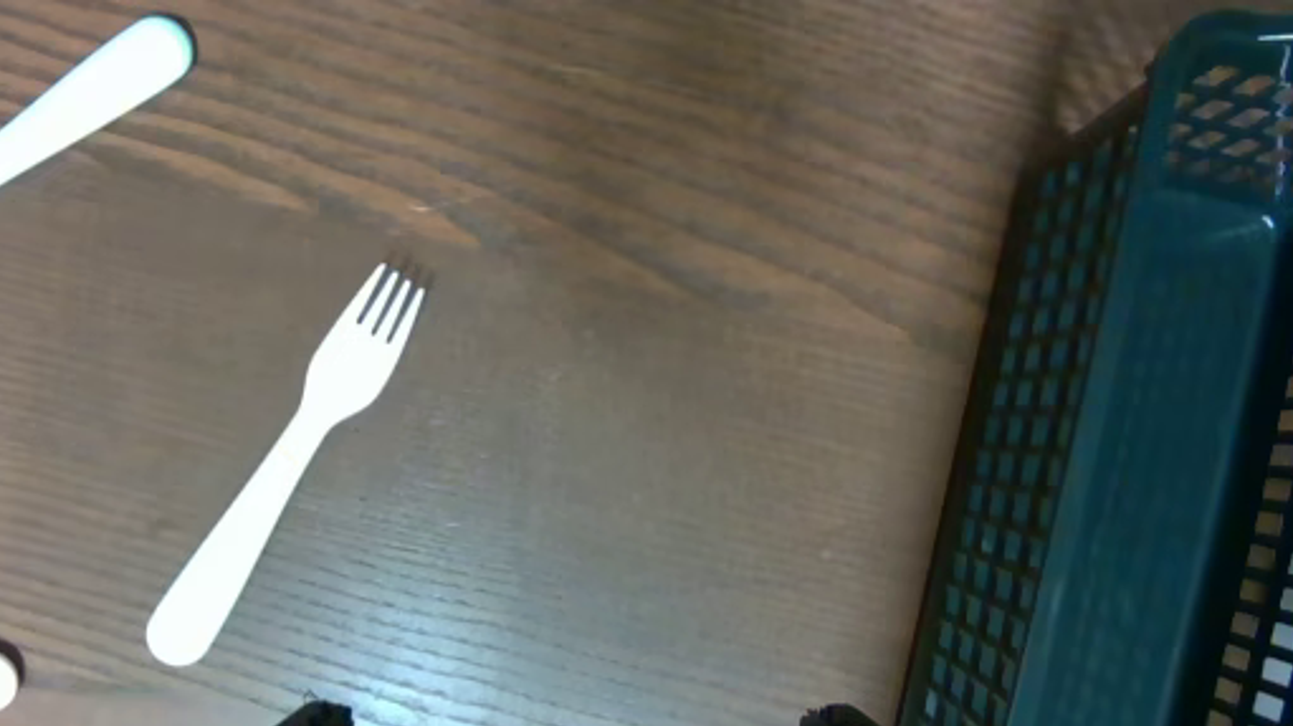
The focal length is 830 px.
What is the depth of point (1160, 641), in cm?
30.7
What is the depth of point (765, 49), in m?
0.29
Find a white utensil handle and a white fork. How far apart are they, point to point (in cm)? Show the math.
White utensil handle: at (193, 608), depth ≈ 29.4 cm
White fork: at (350, 368), depth ≈ 29.1 cm
Difference across the image ≈ 10.3 cm
Depth difference = 29.4 - 29.1 = 0.3 cm
Total distance = √(difference across the image² + depth difference²) = √(10.3² + 0.3²) = 10.3 cm
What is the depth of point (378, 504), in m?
0.30
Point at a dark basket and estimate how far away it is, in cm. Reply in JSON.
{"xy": [1137, 699], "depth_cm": 30.8}
